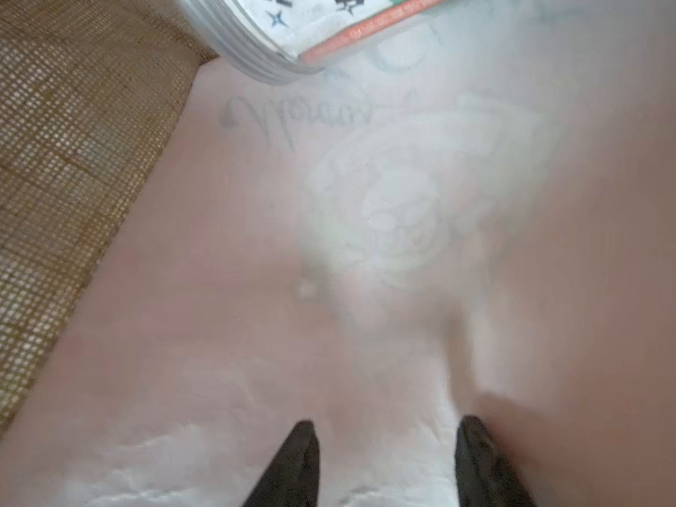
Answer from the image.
Calculate the distance from point <274, 492> to point <320, 169>. I need it in cm. Tell me briefly.
That's roughly 9.2 centimetres.
Calculate the distance from point <483, 114> to point <417, 81>. I need it in cm. Tell me briefly.
That's roughly 2.5 centimetres.
Calculate the distance from point <491, 479> to point <269, 4>. I need it in cm. Tell me briefly.
That's roughly 11.8 centimetres.
distance from camera to point <269, 4> in cm? Tell me briefly.
I'd estimate 10.1 centimetres.
In terms of distance to the camera, which is greater: point <320, 169> or point <483, 114>? Tell me briefly.
Point <320, 169> is the farther one.
the depth at point <417, 81> in cm? Tell me briefly.
I'd estimate 11.7 centimetres.
Between point <274, 492> and point <271, 114>, which is nearer the lens? Tell me briefly.
The closer one is point <274, 492>.
From where this photo was taken, how far away is point <491, 479> in cm? Tell me briefly.
Roughly 7.2 centimetres.
